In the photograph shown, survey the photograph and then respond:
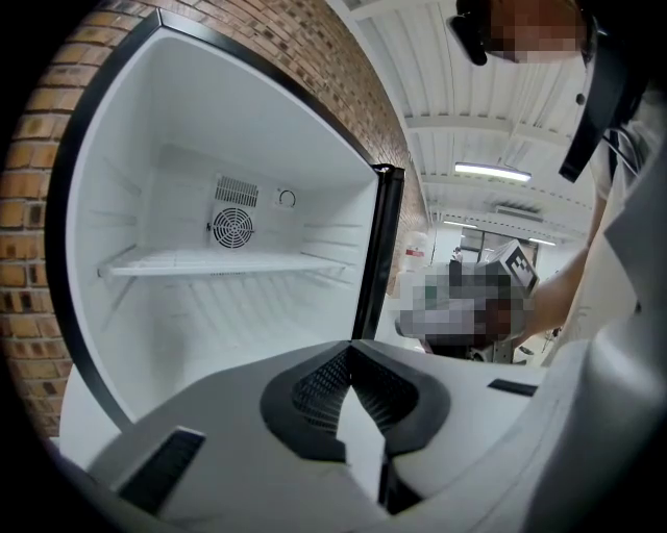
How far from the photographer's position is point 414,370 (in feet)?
0.205

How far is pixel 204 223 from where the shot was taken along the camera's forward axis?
224 millimetres

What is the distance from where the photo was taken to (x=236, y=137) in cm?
16.5

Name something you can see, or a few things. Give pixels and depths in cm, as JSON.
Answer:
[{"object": "round fan grille", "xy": [231, 226], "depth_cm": 26.6}]

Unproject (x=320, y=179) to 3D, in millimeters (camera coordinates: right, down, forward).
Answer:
(-49, -181, 316)

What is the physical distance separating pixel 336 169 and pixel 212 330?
415mm

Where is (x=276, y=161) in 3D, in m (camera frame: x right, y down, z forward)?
(-0.121, -0.185, 0.247)

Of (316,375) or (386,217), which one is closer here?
(316,375)

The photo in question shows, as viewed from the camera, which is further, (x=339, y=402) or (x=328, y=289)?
(x=328, y=289)

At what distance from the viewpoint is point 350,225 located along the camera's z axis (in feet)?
1.130

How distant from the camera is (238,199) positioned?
0.264 meters

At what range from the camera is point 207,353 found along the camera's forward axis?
0.755 ft

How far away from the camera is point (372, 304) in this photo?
0.330 m

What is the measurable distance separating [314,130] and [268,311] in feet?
1.309

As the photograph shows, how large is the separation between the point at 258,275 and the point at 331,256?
7.10 inches

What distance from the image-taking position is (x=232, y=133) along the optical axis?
154 mm

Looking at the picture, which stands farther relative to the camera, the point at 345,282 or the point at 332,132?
the point at 345,282

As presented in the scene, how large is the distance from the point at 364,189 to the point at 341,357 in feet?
1.057
